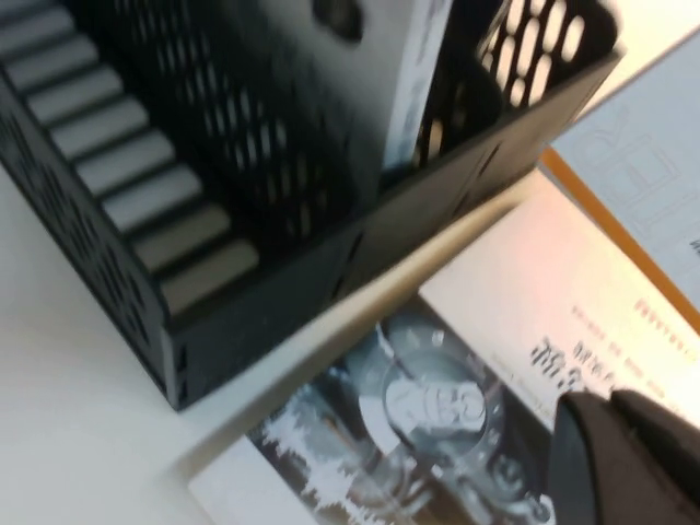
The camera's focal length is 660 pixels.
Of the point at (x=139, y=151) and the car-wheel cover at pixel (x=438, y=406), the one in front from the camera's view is the car-wheel cover at pixel (x=438, y=406).
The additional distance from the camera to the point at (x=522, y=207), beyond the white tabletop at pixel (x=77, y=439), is 8.6 cm.
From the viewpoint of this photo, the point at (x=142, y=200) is 32.9 cm away.
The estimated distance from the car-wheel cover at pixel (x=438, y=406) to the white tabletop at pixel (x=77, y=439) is 15.2 cm.
